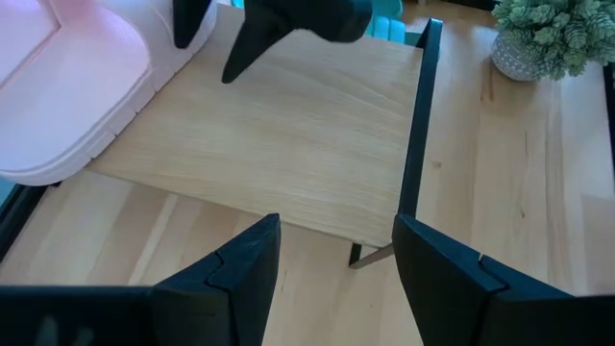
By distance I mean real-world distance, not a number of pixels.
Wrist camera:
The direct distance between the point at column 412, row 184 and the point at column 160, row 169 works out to 187 millimeters.
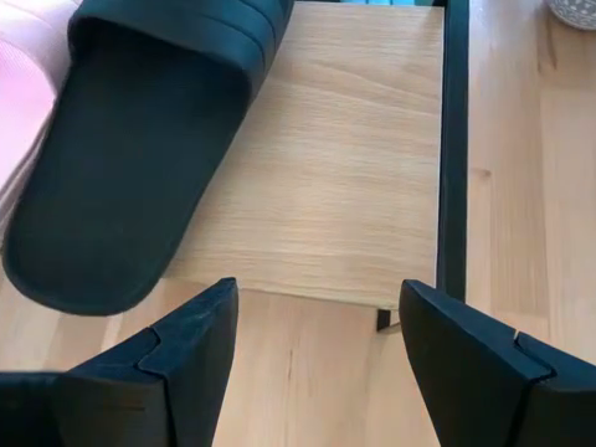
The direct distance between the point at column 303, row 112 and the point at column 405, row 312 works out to 166 millimeters.
